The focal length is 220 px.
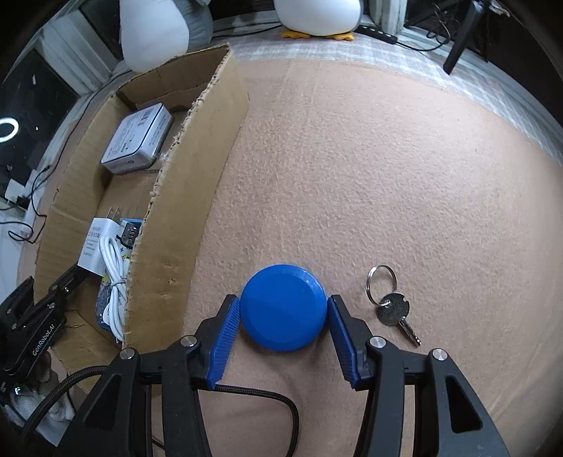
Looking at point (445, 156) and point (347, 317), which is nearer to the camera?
point (347, 317)

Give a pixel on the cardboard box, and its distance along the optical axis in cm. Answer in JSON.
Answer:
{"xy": [197, 197], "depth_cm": 12.4}

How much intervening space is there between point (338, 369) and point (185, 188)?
0.454ft

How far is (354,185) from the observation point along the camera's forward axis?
0.140m

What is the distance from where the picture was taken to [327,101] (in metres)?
0.162

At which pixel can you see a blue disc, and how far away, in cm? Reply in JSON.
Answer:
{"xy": [283, 308], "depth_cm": 11.2}

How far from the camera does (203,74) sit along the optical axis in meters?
0.141

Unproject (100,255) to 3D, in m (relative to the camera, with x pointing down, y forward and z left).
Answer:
(0.009, 0.128, 0.145)

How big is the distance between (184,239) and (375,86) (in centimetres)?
22.3

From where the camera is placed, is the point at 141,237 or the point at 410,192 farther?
the point at 410,192

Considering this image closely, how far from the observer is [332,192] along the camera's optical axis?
0.464 ft

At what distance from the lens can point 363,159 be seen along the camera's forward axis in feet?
0.472

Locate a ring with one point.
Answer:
(391, 305)

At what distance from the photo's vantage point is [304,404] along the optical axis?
11.2cm

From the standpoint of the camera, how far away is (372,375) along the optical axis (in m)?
0.061

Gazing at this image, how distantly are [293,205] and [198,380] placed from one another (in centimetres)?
11.6

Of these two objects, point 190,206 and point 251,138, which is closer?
point 190,206

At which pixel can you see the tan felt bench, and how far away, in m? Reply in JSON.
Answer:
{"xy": [387, 176], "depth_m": 0.138}

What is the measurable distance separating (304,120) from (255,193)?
7.8 cm

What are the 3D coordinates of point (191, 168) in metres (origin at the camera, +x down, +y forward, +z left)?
(-0.042, 0.108, 0.051)

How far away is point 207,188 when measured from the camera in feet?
0.439
